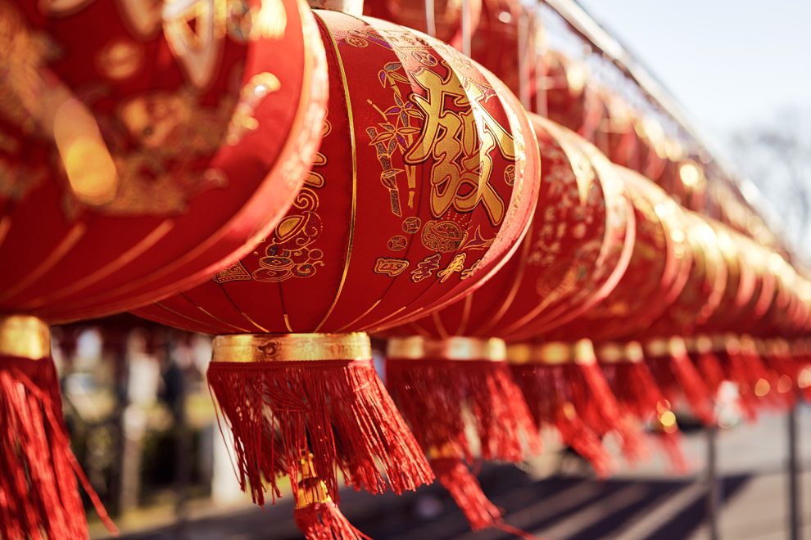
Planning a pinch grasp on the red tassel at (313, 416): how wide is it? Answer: 220 millimetres
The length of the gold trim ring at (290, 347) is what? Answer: 140 millimetres
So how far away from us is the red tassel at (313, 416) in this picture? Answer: 1103 millimetres
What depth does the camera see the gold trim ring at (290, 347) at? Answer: 1115 millimetres
